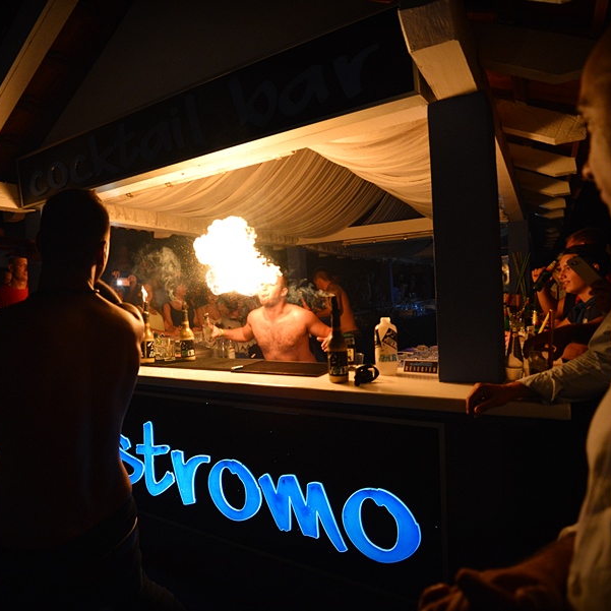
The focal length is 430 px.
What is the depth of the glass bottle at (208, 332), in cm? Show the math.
Edge pixels: (206, 312), (208, 347)
Actual size ≈ 20.3 cm
Apparent size = √((208 − 206)² + (347 − 312)²) = 35 px
Depth = focal length × actual size ÷ apparent size = 430 × 20.3 ÷ 35 = 249.4 cm
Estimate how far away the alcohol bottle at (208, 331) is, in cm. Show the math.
Edge pixels: (207, 312), (208, 346)
Actual size ≈ 19.9 cm
Apparent size = √((208 − 207)² + (346 − 312)²) = 34 px
Depth = focal length × actual size ÷ apparent size = 430 × 19.9 ÷ 34 = 251.7 cm
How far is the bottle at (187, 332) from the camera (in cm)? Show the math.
Edge pixels: (185, 304), (188, 360)
Actual size ≈ 34.1 cm
Apparent size = √((188 − 185)² + (360 − 304)²) = 56 px
Depth = focal length × actual size ÷ apparent size = 430 × 34.1 ÷ 56 = 261.8 cm
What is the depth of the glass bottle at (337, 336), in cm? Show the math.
Edge pixels: (334, 295), (339, 383)
Actual size ≈ 36.2 cm
Apparent size = √((339 − 334)² + (383 − 295)²) = 88 px
Depth = focal length × actual size ÷ apparent size = 430 × 36.2 ÷ 88 = 176.9 cm
